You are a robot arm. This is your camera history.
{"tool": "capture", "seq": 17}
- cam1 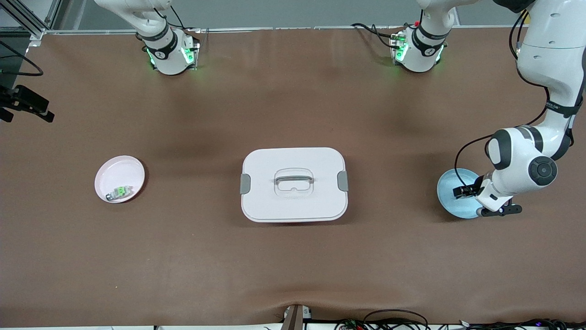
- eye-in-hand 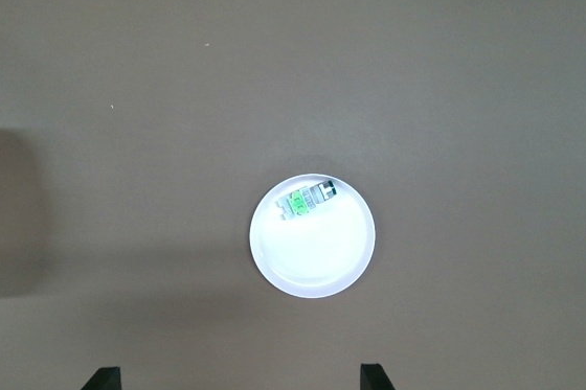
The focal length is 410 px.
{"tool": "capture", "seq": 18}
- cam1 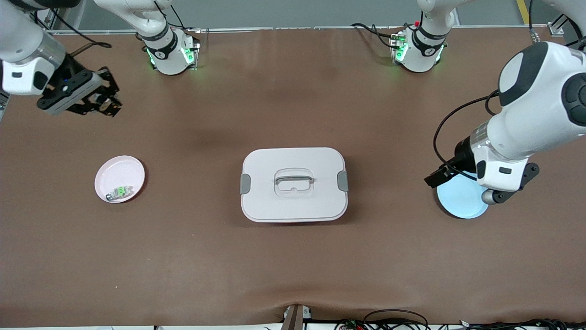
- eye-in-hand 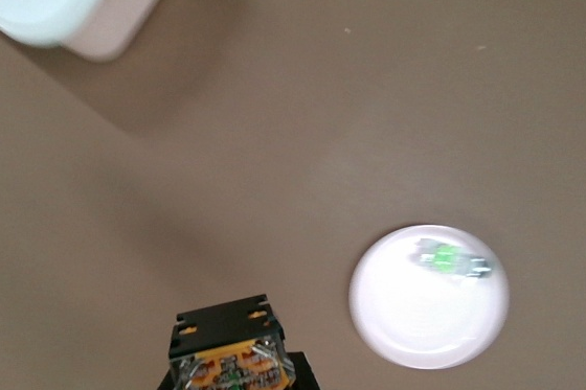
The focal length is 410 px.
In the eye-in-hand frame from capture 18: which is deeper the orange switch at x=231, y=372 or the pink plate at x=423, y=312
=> The pink plate.
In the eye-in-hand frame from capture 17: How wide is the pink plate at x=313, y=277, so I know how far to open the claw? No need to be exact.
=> About 186mm.
